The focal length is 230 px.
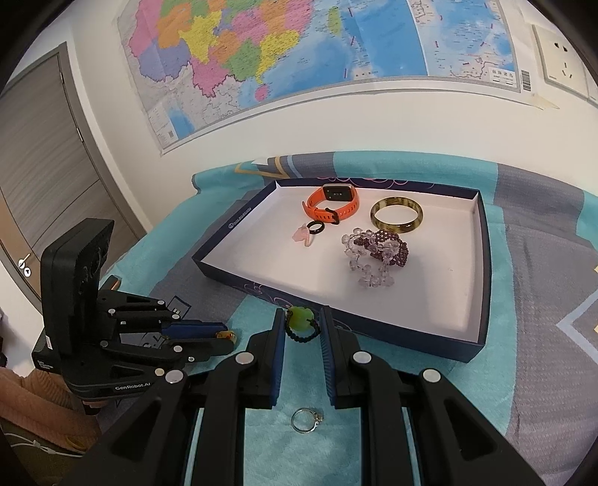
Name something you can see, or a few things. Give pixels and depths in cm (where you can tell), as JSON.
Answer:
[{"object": "silver ring", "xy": [306, 420]}, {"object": "map", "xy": [299, 55]}, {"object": "black cord", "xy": [301, 323]}, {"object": "door", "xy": [45, 168]}, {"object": "dark blue tray", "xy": [411, 337], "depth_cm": 12.7}]

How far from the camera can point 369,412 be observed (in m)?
0.05

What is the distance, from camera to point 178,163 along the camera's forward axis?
61.6 centimetres

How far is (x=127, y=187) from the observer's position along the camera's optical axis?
1062 millimetres

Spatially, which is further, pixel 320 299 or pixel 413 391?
pixel 320 299

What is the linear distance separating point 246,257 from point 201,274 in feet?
0.23

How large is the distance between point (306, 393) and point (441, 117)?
0.35 meters

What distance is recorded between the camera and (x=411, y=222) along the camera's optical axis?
21.8 cm

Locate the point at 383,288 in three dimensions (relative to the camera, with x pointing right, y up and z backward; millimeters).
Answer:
(70, -26, -186)

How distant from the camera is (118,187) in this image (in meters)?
1.02

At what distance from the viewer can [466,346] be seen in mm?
104

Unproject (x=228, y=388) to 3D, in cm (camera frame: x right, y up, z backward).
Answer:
(-2.3, -4.2, -6.2)

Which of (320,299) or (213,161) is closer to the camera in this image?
(320,299)

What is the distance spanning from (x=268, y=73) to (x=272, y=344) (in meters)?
0.41

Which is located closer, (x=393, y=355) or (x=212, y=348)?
(x=393, y=355)

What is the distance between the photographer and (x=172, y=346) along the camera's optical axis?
0.15 metres

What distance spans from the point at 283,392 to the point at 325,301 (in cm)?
8.5

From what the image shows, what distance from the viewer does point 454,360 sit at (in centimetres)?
12.2
